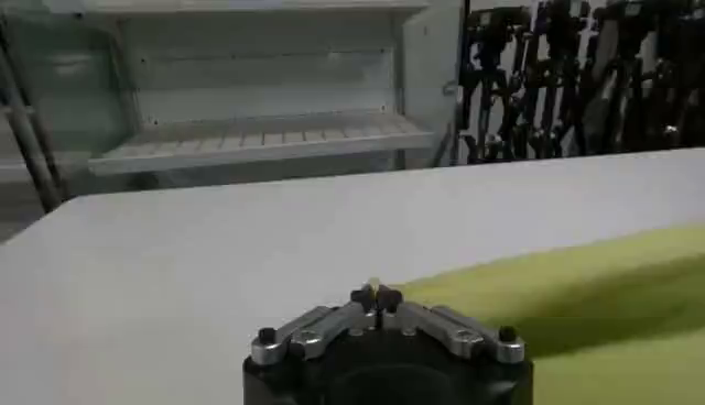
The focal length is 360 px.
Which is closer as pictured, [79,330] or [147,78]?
[79,330]

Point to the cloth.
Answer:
[573,298]

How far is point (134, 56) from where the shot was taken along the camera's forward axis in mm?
1141

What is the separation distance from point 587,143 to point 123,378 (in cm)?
167.5

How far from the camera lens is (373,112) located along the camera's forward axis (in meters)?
1.31

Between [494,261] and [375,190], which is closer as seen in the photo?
[494,261]

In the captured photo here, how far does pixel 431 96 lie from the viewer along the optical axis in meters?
1.05

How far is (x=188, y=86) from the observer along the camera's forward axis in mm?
1203

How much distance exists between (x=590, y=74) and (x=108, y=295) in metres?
1.66

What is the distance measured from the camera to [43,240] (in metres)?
0.40

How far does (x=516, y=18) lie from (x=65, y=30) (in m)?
1.18

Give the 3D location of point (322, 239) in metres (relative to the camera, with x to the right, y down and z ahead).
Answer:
(-0.033, 0.034, 0.381)

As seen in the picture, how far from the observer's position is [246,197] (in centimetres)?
49.4

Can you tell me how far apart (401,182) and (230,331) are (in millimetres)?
333

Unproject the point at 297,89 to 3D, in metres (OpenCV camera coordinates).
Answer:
(-0.196, -0.413, 1.277)

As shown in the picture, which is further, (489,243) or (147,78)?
(147,78)

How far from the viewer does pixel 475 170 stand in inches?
22.26

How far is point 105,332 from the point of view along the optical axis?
0.26 meters
